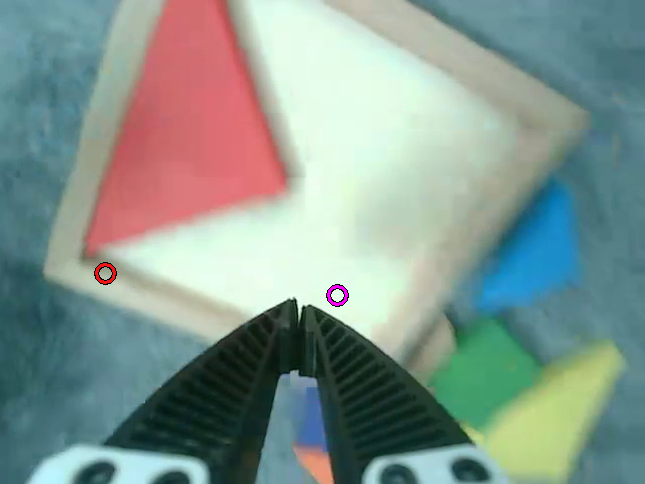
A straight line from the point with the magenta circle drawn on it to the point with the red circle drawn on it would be 8.6 cm long.
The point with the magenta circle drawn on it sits 17.2 cm from the camera.
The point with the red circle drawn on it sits 17.0 cm from the camera.
